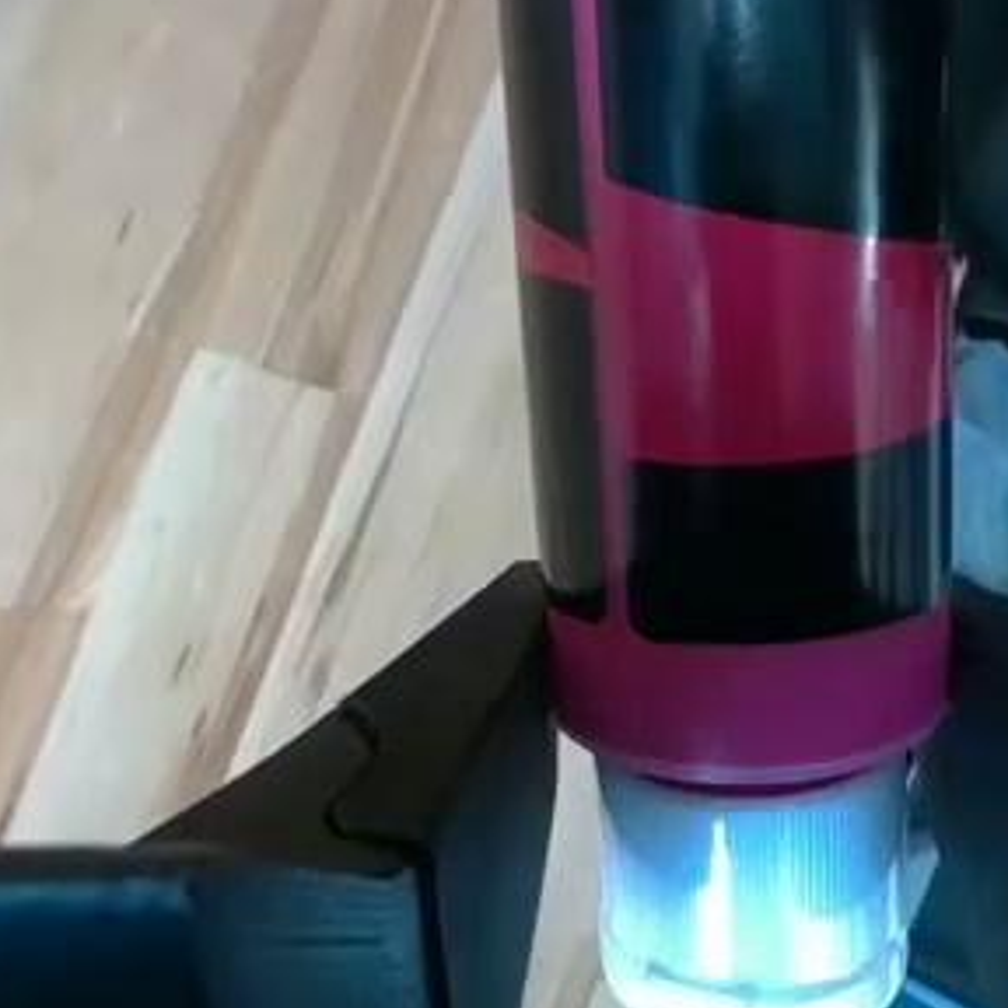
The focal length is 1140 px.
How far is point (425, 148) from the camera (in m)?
0.223
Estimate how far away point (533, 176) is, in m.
0.079
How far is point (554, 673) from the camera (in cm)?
8.9
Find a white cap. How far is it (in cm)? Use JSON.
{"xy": [754, 894], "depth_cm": 8.3}
